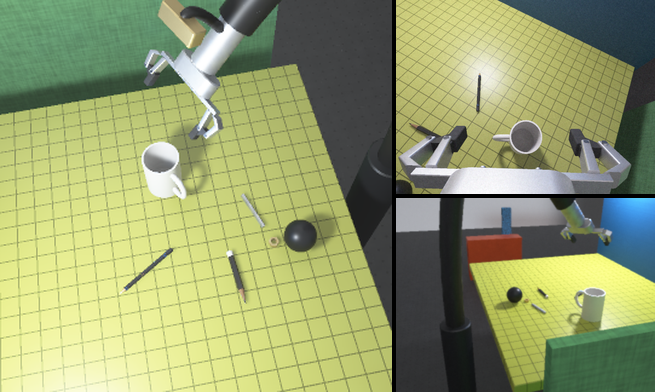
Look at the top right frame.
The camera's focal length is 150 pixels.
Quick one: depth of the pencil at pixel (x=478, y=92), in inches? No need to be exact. 16in
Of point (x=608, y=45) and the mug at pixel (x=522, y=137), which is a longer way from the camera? point (x=608, y=45)
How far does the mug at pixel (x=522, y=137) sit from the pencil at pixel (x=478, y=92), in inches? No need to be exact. 7in
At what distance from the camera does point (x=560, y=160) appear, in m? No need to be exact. 0.37m
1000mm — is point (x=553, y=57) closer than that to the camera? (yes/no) yes
